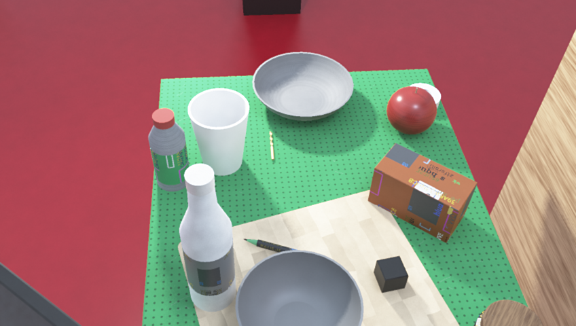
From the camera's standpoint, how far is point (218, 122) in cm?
91.0

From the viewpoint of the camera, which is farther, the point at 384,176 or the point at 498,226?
the point at 498,226

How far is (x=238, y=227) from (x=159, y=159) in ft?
0.49

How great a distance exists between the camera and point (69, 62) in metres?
2.31

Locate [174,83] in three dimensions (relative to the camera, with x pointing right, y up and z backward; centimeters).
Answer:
(-20.6, 14.5, -105.5)

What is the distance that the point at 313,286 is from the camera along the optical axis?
29.87 inches

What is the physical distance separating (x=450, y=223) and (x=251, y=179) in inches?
11.97

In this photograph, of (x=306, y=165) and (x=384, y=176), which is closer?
(x=384, y=176)

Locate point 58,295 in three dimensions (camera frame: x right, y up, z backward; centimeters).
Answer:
(-63.5, -36.6, -160.4)

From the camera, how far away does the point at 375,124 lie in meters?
1.00

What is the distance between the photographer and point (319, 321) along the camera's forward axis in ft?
2.41

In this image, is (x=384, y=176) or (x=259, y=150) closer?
(x=384, y=176)

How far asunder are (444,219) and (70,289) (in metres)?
1.19

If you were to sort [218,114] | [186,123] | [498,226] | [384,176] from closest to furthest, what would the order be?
1. [384,176]
2. [218,114]
3. [186,123]
4. [498,226]

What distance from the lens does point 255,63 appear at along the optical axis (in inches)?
92.24

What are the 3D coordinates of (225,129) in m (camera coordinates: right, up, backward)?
(-0.089, 0.047, -0.817)

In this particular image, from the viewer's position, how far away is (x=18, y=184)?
6.138 ft

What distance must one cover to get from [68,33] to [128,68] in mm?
369

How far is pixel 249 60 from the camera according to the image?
92.67 inches

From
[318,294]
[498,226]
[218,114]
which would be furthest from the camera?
[498,226]

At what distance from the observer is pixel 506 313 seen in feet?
2.12

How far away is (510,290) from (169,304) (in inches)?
17.90

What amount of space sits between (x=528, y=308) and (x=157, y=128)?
0.52 m
